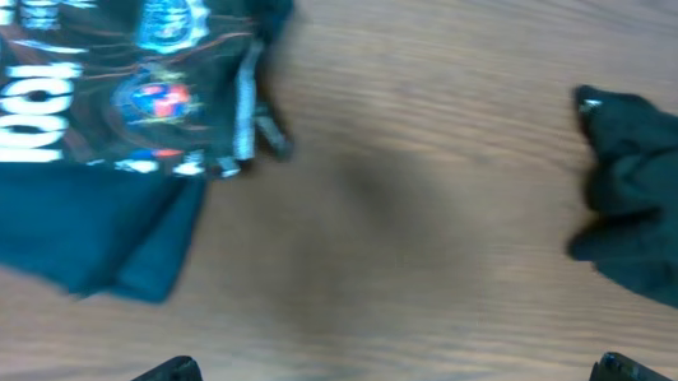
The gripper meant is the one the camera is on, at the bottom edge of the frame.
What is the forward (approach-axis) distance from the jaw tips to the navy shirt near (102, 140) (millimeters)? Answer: Approximately 166 millimeters
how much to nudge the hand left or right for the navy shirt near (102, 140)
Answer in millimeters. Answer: Left by 172 millimeters
